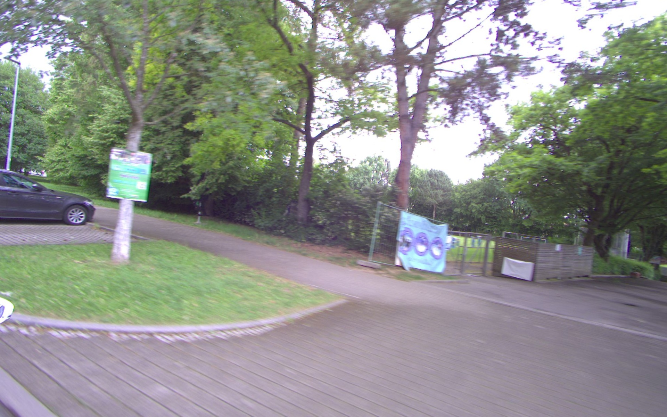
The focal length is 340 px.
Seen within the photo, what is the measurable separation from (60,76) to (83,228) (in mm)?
5256

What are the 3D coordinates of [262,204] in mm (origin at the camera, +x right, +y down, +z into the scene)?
(-3852, -664, 18188)

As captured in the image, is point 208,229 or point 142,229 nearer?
point 142,229

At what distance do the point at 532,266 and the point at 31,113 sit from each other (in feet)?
215

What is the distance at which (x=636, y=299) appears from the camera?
12303 millimetres

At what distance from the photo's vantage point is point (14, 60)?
487 centimetres

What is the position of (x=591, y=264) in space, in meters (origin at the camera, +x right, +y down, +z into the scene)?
(14.00, 2.44, 18.69)

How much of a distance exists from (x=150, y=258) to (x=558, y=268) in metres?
16.7

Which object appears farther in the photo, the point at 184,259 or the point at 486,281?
the point at 486,281

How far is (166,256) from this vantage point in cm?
733

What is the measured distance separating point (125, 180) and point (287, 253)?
5519mm

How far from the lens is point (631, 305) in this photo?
1066 cm

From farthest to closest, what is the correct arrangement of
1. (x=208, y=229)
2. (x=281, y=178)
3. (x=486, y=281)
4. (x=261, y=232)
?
(x=281, y=178), (x=261, y=232), (x=208, y=229), (x=486, y=281)

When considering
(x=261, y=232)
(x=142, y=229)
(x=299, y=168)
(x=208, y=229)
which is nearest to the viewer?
(x=142, y=229)

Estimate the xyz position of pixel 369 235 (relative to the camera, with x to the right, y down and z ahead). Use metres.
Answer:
(1.21, 0.61, 12.13)

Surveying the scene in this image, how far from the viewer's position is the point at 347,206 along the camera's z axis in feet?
42.8

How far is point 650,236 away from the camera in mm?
29813

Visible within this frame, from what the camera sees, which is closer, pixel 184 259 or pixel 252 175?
pixel 184 259

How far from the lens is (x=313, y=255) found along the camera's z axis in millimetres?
11100

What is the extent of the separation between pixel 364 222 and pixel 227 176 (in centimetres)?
754

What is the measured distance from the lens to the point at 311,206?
50.1 feet

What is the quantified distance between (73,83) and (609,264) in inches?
1113

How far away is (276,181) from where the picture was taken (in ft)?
52.5
